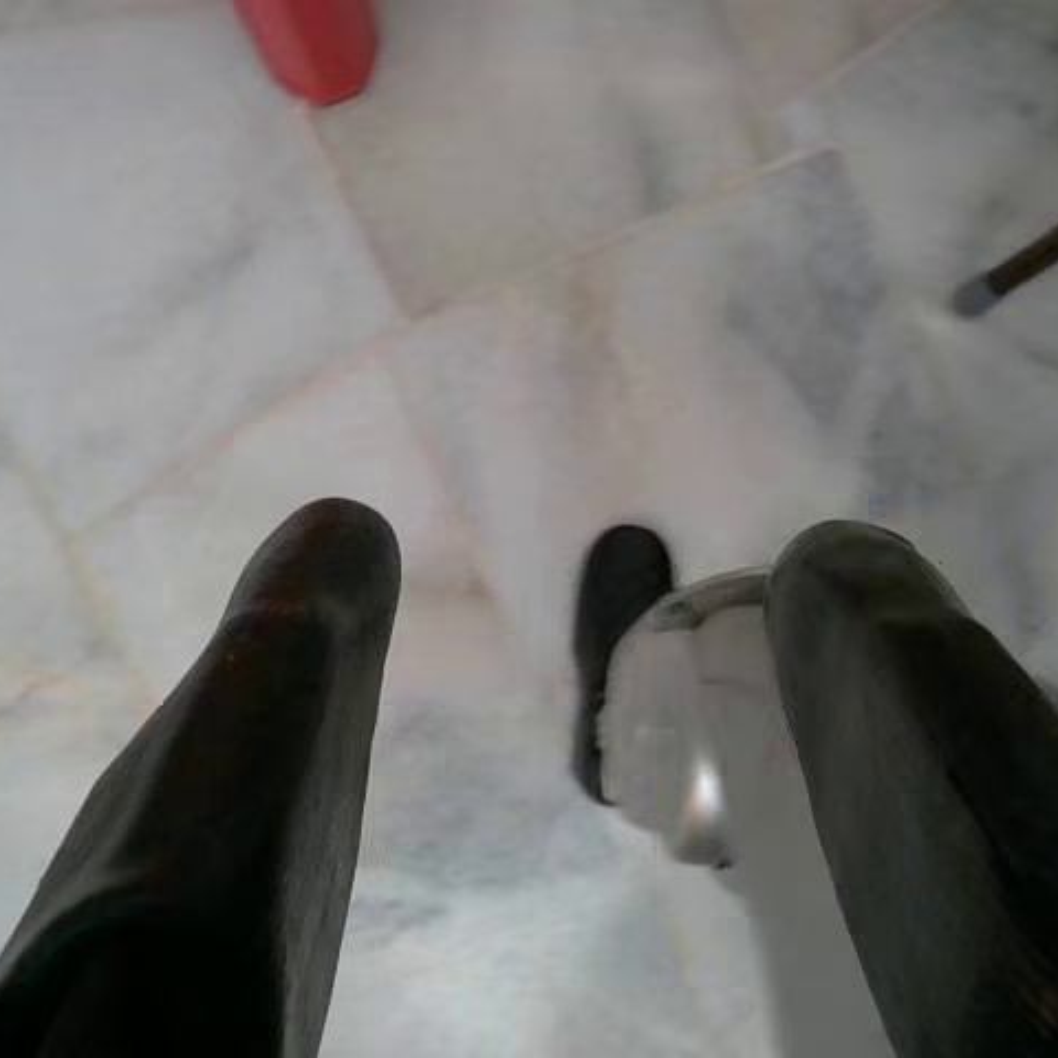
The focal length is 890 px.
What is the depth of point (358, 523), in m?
0.100
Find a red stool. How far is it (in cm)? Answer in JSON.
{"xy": [318, 45], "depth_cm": 56.9}
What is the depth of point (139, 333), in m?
0.629
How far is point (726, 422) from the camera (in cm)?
63.5
